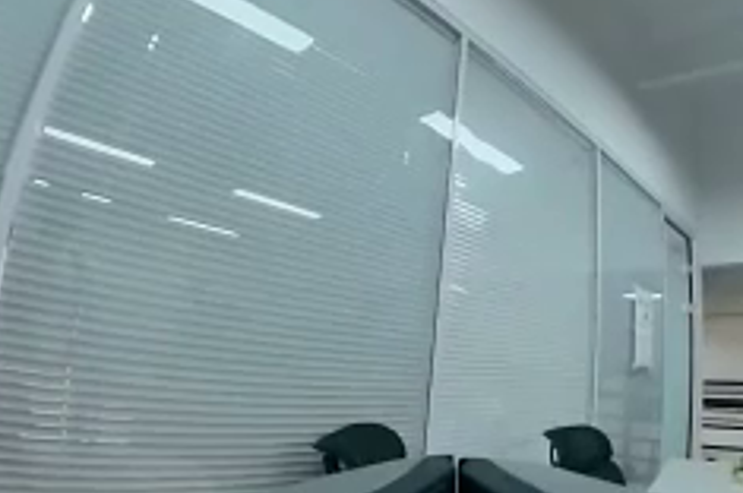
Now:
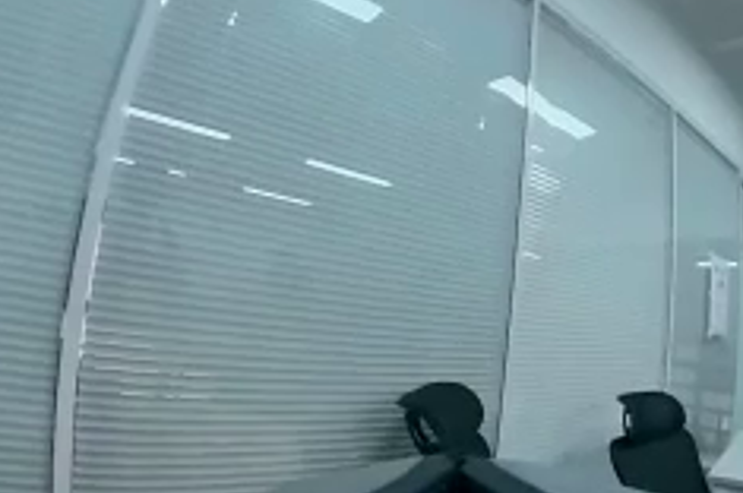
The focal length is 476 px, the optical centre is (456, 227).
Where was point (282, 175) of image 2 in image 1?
[205, 202]
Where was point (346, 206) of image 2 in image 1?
[265, 240]
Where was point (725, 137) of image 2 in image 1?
[648, 174]
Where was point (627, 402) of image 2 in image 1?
[553, 437]
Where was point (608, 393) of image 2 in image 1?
[534, 428]
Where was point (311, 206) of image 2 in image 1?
[228, 239]
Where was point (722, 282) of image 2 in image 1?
[647, 314]
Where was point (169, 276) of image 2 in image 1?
[77, 309]
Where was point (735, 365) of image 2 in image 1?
[661, 394]
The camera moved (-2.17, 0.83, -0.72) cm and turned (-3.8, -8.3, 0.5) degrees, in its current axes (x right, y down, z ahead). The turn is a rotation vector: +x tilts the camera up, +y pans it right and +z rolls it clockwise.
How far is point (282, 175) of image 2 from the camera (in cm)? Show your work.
Same point in image 1: (205, 202)
Lens distortion: too large to triangulate
Depth by eye ≈ 98.5 cm
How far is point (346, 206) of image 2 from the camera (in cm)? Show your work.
Same point in image 1: (265, 240)
Lens distortion: too large to triangulate
Depth by eye ≈ 107.8 cm
